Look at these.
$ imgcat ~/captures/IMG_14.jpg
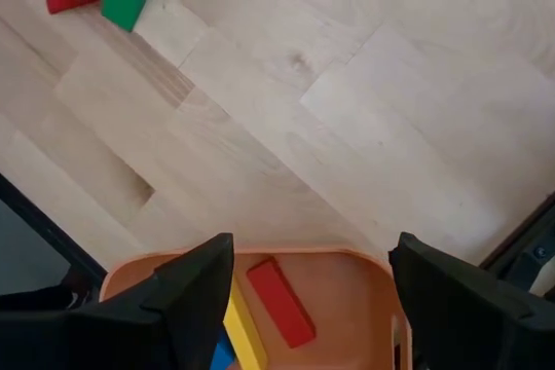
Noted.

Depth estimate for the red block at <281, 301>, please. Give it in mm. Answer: 279 mm.
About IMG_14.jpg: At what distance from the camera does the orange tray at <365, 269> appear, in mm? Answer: 282 mm.
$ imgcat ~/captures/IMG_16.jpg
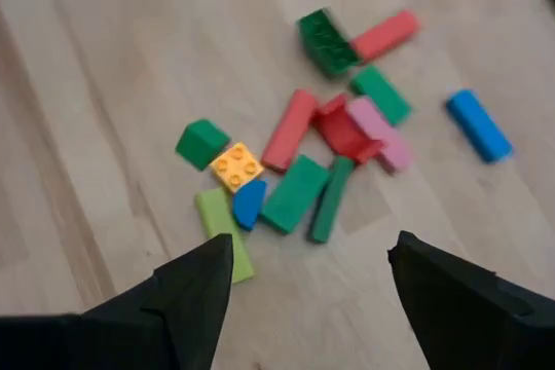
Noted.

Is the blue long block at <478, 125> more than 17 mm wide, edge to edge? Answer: Yes.
